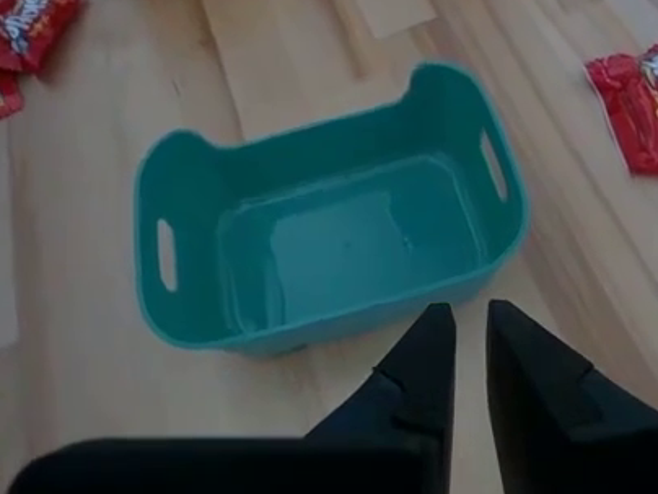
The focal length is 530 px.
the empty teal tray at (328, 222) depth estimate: 27.4cm.
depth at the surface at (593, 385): 6.5cm.
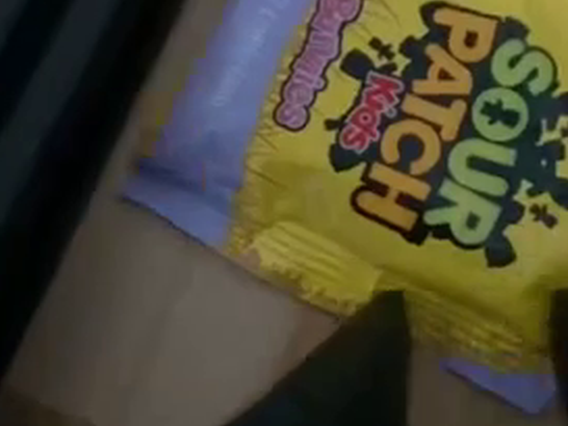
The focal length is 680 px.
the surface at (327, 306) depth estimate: 10.3cm.
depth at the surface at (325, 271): 10.0cm.
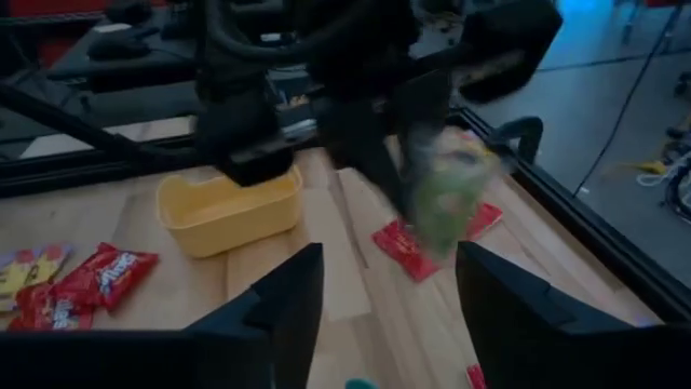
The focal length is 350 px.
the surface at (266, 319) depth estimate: 6.2cm.
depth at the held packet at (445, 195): 16.0cm.
